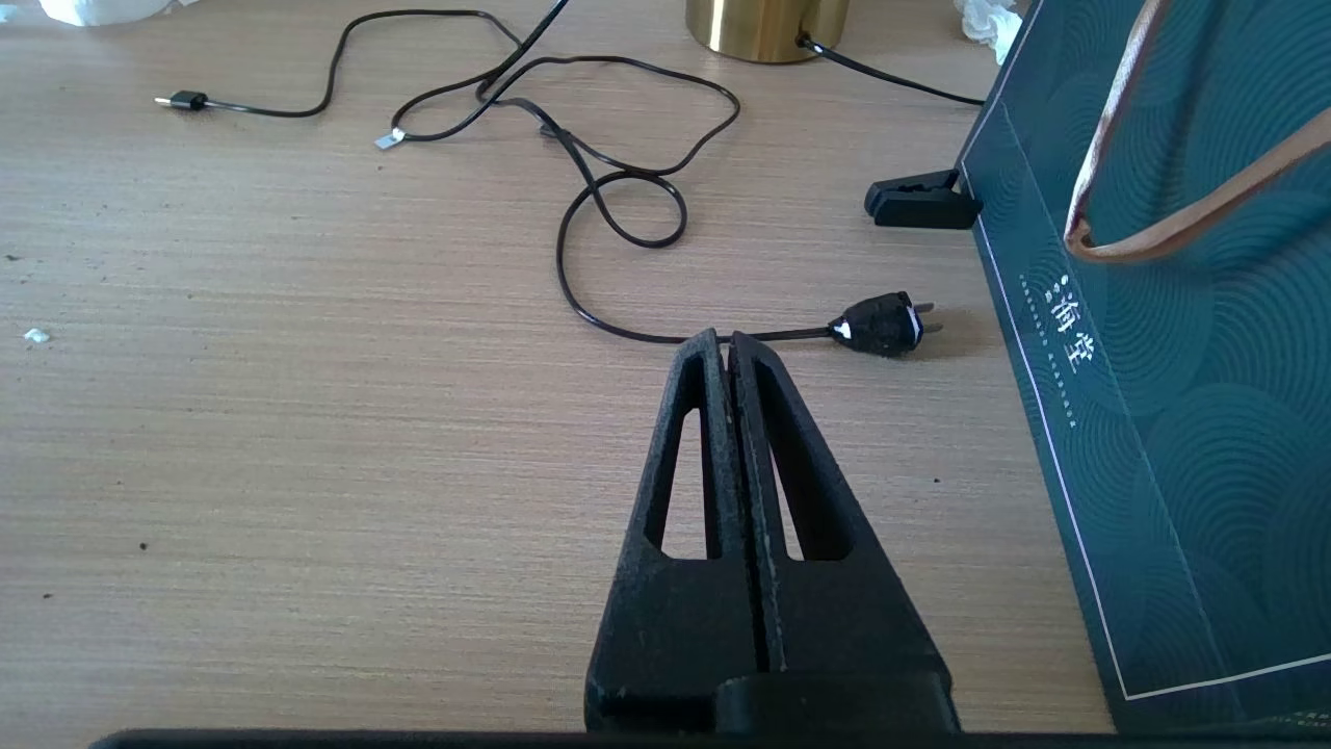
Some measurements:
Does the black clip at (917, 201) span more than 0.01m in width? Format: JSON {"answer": true}
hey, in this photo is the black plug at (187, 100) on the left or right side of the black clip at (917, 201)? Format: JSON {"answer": "left"}
